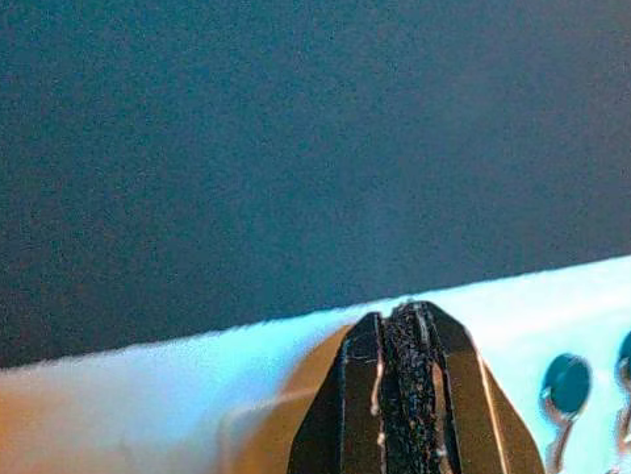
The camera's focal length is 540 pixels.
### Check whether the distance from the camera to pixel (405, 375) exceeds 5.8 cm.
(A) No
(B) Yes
B

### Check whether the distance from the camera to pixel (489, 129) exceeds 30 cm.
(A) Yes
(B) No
B

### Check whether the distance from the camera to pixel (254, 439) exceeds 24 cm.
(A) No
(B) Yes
A

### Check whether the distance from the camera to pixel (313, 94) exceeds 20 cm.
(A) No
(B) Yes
A

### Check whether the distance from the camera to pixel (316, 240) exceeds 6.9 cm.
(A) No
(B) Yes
B

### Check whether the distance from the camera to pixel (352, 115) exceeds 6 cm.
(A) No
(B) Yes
B

